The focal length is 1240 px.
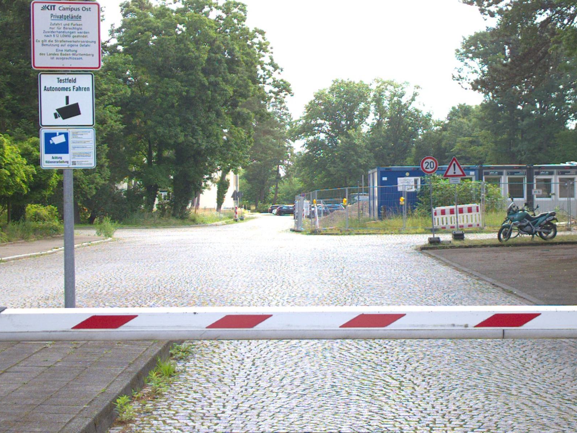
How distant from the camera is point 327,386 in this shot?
35.3ft

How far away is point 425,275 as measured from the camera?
88.1ft

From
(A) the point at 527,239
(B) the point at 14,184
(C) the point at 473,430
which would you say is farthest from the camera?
(B) the point at 14,184

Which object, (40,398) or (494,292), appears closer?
(40,398)

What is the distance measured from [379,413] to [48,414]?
8.34ft

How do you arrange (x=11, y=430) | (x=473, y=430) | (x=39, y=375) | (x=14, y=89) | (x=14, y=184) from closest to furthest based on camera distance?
(x=11, y=430) < (x=473, y=430) < (x=39, y=375) < (x=14, y=184) < (x=14, y=89)

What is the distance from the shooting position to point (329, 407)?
9.56 m

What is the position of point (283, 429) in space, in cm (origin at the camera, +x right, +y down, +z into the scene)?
(-3, 146, 854)

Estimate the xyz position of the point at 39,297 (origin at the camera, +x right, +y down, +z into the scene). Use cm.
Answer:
(-393, 126, 1954)

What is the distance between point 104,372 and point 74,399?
4.63 ft

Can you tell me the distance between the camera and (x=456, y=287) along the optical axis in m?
23.2

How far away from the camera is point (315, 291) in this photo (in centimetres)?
2132

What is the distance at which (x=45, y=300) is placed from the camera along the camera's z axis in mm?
19106

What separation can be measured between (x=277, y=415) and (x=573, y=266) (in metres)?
20.7

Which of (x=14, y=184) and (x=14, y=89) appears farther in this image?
(x=14, y=89)

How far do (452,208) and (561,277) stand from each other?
87.5ft

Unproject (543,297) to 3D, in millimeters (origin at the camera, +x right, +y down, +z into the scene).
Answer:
(4360, 1375, 21077)

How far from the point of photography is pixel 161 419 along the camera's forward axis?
8834mm

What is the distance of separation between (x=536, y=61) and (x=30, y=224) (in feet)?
67.7

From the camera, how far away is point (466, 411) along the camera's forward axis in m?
9.29

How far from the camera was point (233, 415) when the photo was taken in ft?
29.8

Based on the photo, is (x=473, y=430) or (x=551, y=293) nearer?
(x=473, y=430)

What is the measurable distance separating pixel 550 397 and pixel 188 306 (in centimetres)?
821
